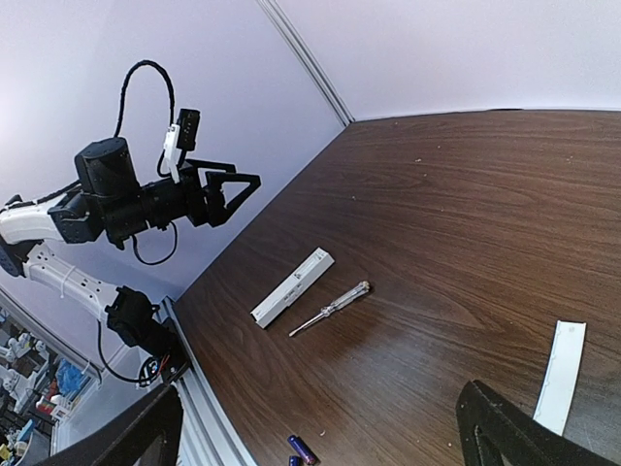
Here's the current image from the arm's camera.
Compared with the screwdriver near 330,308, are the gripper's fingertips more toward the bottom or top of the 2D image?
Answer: bottom
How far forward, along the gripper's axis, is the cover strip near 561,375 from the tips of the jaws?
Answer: approx. 8.0 cm
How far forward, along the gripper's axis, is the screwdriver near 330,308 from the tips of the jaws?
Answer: approx. 29.2 cm
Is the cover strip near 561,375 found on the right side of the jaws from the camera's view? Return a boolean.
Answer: true
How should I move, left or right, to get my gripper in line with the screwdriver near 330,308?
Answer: right
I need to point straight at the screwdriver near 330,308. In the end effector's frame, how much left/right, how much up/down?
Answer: right 1.7 cm, down 18.1 cm
